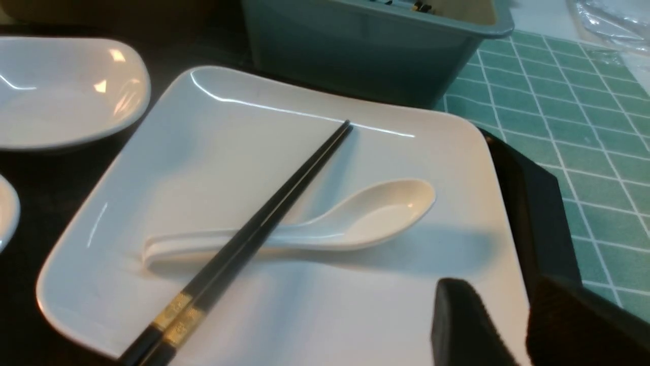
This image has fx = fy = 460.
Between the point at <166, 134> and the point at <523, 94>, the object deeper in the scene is the point at <523, 94>.
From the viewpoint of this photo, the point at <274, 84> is 35.4 centimetres away.
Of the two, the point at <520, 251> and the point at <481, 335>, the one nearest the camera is the point at <481, 335>.
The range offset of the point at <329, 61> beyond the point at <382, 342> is 14.7 centimetres.
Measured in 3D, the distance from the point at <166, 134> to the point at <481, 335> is 27.3 centimetres.
